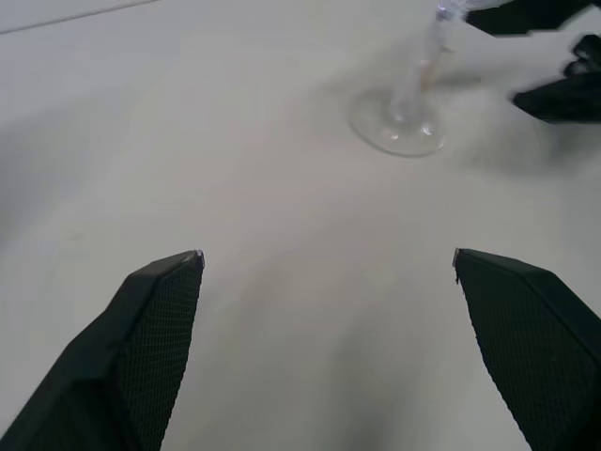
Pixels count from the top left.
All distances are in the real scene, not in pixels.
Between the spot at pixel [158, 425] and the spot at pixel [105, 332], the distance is 0.021 m.
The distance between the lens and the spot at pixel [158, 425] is 0.069 m.
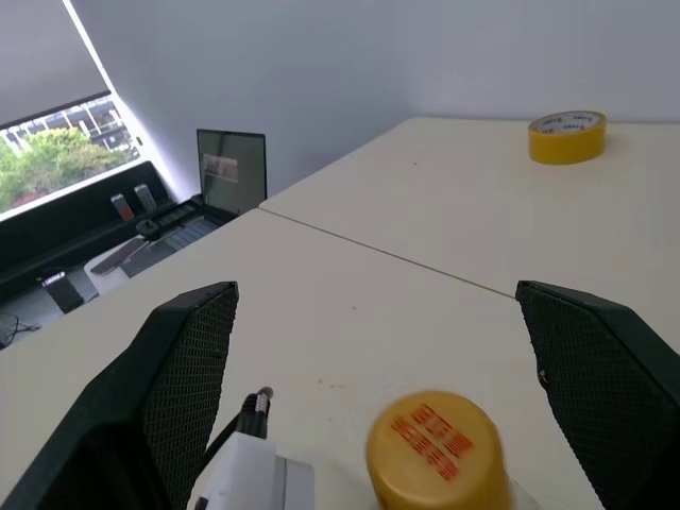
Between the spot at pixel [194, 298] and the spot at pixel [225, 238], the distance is 0.527 m.
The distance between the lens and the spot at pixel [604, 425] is 0.072 m.
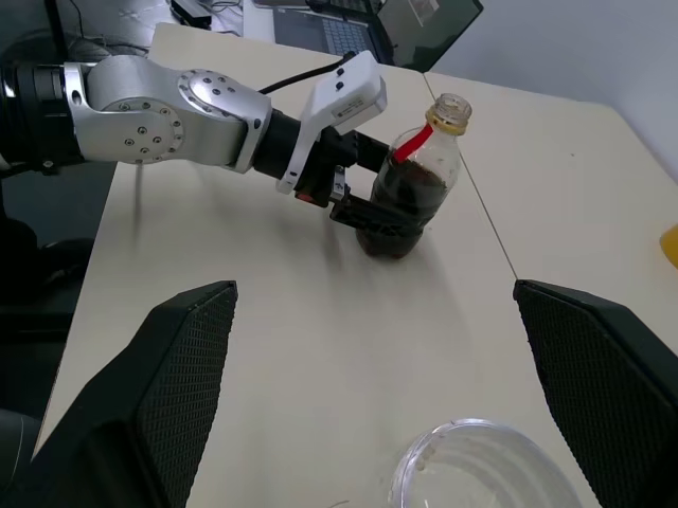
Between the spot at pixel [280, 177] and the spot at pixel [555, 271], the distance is 0.311 m.
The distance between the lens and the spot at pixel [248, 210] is 0.383 m.
